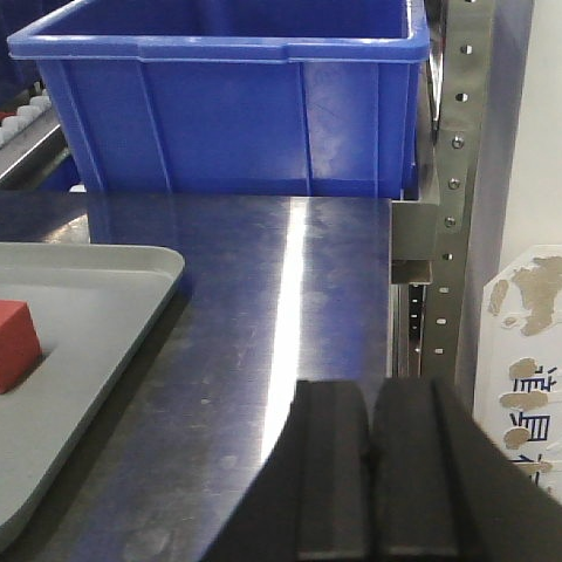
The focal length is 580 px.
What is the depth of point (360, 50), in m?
0.47
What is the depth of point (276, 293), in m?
0.39
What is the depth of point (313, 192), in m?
0.56
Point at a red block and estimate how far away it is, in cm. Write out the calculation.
Location: (16, 344)
Edges: (18, 301), (18, 379)
Size in the image = 379 - 301 = 78 px
Physical size ~ 4.2 cm
Depth = focal length * physical size / size in the image = 580 * 4.2 / 78 = 31.2 cm
